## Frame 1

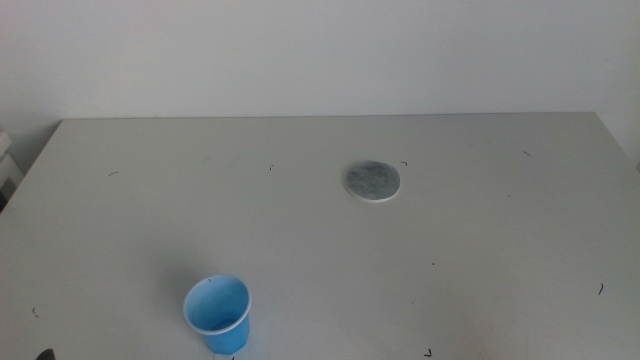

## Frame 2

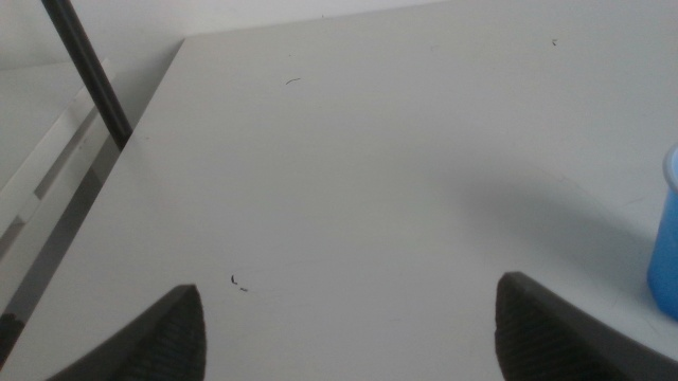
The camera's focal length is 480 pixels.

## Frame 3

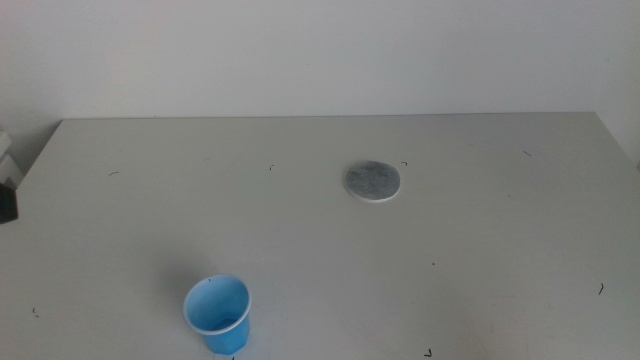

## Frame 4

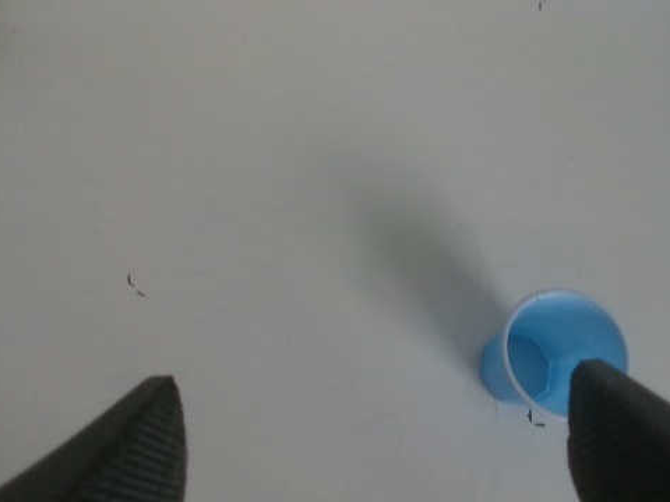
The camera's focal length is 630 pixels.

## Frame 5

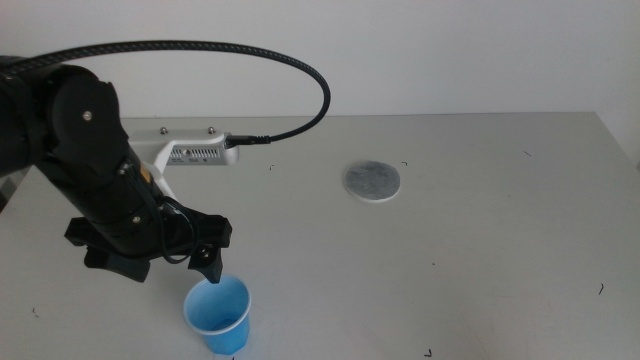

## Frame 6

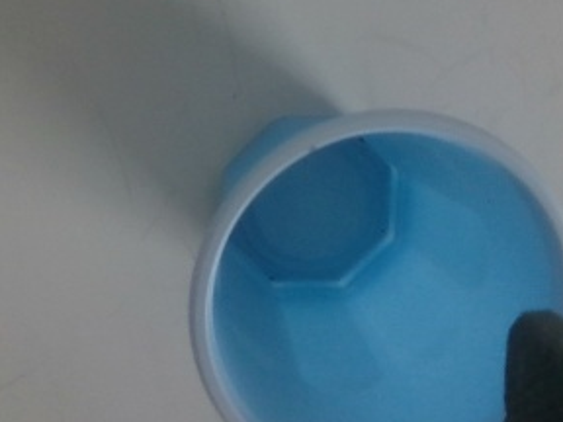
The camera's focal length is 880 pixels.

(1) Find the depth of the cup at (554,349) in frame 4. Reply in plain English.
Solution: In camera coordinates, the cup at (554,349) in frame 4 has a depth of 38.6 cm.
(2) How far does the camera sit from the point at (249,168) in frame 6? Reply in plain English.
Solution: In camera coordinates, the point at (249,168) in frame 6 has a depth of 22.1 cm.
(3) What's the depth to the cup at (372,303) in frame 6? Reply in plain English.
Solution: The estimated depth of the cup at (372,303) in frame 6 from the camera is 21.7 cm.
